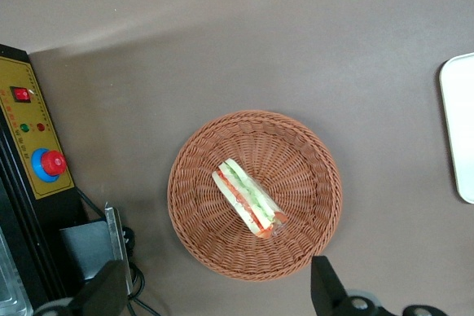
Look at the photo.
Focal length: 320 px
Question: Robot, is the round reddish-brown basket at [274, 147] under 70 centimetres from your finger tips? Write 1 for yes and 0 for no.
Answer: 1

